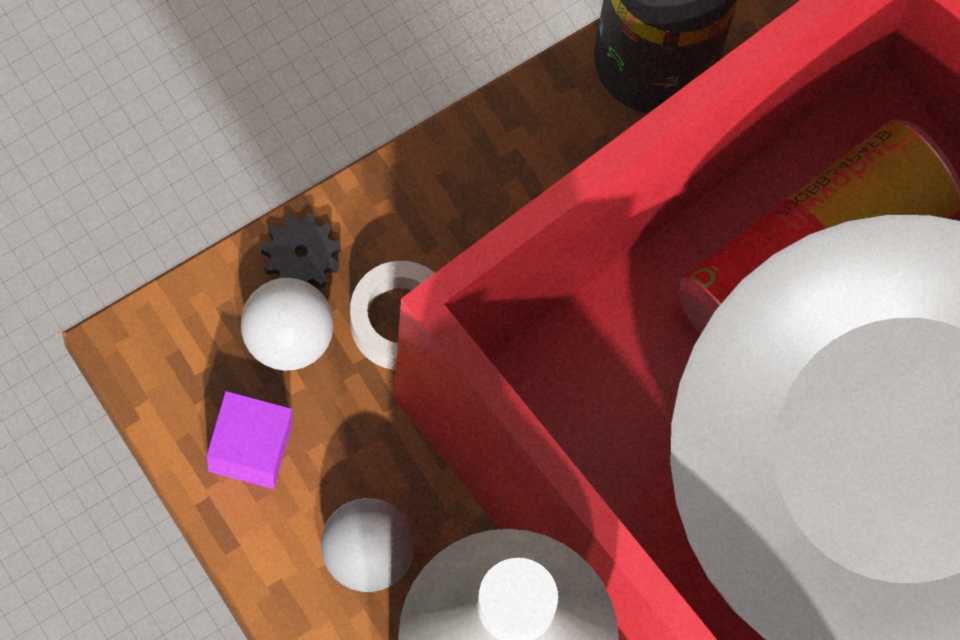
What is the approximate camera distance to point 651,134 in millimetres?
1732

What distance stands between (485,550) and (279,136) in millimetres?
1313

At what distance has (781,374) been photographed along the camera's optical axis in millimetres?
1739

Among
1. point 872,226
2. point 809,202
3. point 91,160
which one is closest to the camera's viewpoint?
point 872,226

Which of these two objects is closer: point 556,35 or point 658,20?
point 658,20

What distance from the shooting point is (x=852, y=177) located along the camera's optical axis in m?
1.853

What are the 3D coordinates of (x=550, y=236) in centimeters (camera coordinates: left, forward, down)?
(-3.1, 174.1, -3.6)

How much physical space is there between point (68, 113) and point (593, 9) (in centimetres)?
38.6

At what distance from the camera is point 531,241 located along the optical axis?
1.724 m

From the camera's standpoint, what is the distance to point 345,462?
1862 mm

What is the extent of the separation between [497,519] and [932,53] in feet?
0.967

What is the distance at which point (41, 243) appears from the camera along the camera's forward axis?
2.849m

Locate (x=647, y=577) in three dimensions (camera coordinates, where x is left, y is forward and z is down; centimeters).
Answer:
(-7.0, 167.9, 10.8)

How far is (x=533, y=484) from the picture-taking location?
1.722m

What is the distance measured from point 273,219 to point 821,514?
31.9 centimetres

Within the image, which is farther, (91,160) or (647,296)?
(91,160)

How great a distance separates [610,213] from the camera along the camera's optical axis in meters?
1.787
